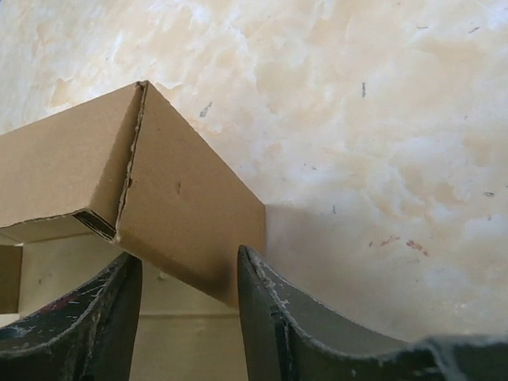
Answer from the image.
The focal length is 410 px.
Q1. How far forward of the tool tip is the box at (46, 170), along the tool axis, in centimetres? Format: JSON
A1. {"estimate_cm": 0.8}

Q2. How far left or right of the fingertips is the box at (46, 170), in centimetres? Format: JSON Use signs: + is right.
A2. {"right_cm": -4.4}

